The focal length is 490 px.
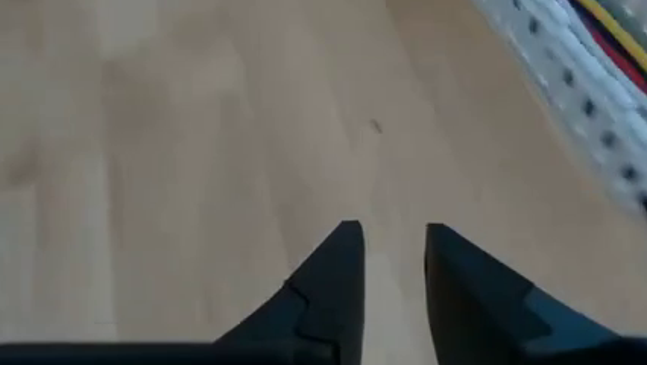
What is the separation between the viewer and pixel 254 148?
0.843 ft

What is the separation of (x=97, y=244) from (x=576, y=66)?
23.9 cm

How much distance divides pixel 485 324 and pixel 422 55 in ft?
0.676

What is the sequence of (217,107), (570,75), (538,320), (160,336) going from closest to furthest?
(538,320), (570,75), (160,336), (217,107)

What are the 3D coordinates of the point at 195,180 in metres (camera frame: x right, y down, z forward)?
(-0.066, -0.001, 0.259)

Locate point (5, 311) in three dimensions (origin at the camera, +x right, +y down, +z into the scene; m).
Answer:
(-0.160, 0.064, 0.256)

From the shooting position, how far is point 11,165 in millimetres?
295

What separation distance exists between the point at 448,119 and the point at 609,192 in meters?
0.076

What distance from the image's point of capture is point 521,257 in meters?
0.200

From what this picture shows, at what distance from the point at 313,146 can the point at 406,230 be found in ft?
0.211

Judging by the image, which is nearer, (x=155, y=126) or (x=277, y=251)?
(x=277, y=251)

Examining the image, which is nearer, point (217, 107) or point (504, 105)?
point (504, 105)

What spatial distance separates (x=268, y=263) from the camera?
22.9cm

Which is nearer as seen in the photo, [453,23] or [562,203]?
[562,203]

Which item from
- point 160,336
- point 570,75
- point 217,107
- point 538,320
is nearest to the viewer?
point 538,320

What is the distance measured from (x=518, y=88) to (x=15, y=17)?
13.35 inches

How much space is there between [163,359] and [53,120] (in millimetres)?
307

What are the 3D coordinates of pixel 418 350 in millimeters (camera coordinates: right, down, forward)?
(38, 66, 197)

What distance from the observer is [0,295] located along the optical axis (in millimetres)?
260

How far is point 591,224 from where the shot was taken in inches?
7.80

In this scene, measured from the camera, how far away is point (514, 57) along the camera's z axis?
0.239 metres

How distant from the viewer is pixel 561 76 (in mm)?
208

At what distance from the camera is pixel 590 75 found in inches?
7.27
